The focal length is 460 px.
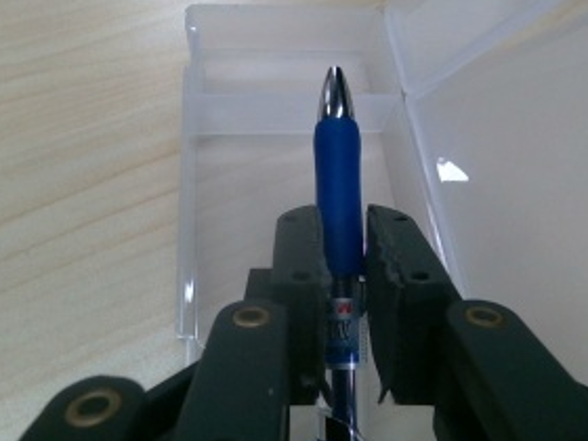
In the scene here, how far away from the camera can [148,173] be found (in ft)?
0.493

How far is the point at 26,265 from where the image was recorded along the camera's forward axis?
0.435 feet

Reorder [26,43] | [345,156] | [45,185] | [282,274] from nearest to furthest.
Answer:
[282,274], [345,156], [45,185], [26,43]

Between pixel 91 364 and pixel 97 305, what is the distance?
0.016m

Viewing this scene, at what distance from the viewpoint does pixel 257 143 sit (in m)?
0.160

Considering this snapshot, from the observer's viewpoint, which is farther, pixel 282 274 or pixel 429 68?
pixel 429 68

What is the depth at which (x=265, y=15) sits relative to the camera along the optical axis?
6.63 inches

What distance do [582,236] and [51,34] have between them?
18.9cm

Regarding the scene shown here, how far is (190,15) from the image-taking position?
16.1 centimetres

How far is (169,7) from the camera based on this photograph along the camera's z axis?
184 millimetres

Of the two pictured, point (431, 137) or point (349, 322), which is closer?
point (349, 322)

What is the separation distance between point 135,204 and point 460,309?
10.6cm

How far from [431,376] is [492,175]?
7.3 centimetres

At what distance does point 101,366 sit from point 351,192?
81mm

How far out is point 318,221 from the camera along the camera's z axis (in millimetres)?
105

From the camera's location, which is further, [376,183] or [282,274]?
[376,183]

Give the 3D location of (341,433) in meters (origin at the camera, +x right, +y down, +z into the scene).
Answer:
(0.009, 0.040, 0.087)

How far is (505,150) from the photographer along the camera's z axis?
0.131 m

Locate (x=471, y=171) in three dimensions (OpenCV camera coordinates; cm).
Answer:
(5.3, -1.5, 13.6)

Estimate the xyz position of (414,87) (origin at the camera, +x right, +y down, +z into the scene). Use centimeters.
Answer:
(4.1, -4.5, 15.3)

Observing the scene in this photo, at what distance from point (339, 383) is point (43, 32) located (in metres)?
0.168

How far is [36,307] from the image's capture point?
12.8 cm

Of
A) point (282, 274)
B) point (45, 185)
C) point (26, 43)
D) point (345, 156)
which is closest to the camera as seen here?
point (282, 274)
